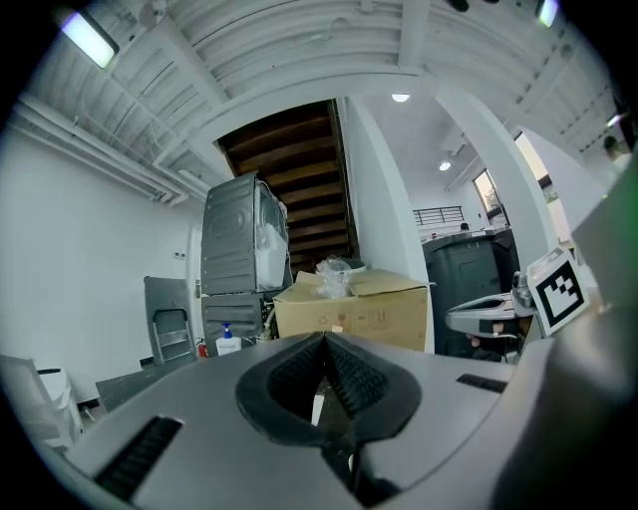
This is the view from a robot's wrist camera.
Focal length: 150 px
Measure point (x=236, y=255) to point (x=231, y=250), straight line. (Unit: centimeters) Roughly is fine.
~5 centimeters.
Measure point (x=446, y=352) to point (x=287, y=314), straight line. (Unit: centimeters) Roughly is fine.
~91 centimeters.
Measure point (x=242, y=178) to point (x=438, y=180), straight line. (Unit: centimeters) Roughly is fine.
~646 centimeters.
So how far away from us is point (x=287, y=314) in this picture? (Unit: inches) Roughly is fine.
~19 inches.
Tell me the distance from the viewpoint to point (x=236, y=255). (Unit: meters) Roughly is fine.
~0.86 meters.
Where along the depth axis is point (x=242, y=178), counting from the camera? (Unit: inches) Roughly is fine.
~37 inches.
